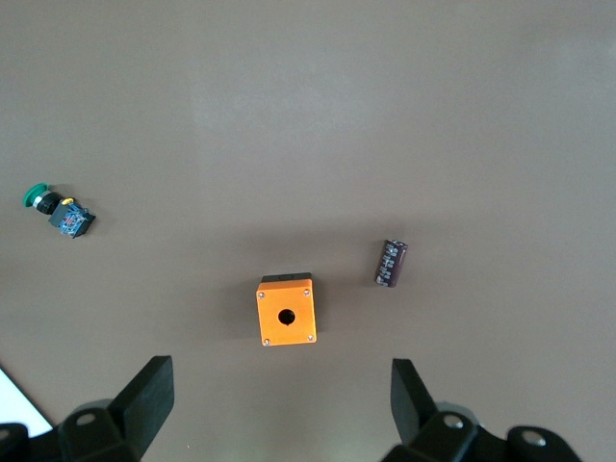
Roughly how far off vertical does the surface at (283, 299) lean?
approx. 87 deg
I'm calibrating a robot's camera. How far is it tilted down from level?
approx. 79 deg
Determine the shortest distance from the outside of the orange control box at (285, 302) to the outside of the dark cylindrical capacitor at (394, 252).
approx. 8.9 centimeters
